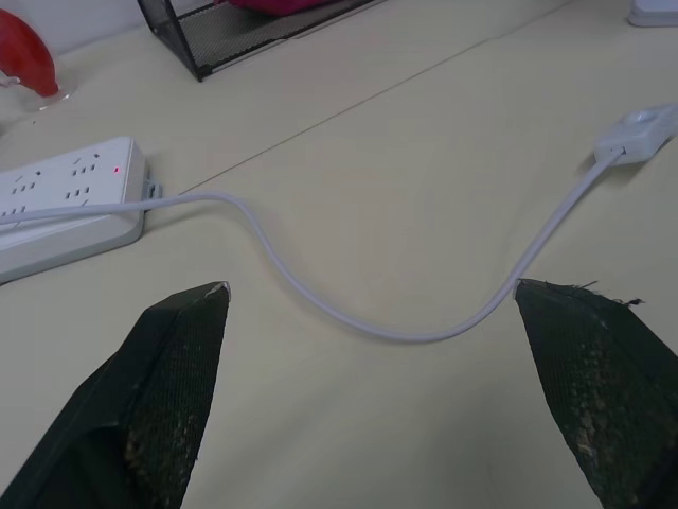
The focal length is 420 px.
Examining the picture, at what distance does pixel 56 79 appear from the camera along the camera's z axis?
43.8 cm

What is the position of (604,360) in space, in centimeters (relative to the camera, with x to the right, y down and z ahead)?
(4.4, 1.7, 6.9)

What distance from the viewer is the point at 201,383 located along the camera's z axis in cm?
8.2

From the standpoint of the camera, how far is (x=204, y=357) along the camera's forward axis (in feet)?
0.277

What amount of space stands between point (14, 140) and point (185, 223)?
0.282 m

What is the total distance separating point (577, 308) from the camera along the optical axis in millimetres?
76

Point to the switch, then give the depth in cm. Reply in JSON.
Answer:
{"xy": [636, 134], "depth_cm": 20.2}

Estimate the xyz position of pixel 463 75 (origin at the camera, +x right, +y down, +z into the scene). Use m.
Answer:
(0.098, -0.141, 0.324)

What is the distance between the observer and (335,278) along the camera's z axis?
0.704ft

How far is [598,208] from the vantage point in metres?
0.210

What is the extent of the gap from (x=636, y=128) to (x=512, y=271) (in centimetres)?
9.8

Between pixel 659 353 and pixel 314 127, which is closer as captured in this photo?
pixel 659 353

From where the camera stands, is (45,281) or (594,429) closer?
(594,429)

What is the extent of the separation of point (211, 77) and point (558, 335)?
16.77 inches

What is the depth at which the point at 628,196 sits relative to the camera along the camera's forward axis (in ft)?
0.694

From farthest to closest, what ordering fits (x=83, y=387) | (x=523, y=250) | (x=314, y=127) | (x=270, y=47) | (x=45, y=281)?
(x=270, y=47) → (x=314, y=127) → (x=45, y=281) → (x=523, y=250) → (x=83, y=387)

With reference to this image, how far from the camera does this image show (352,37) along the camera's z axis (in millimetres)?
414

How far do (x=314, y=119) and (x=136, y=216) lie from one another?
0.494 feet
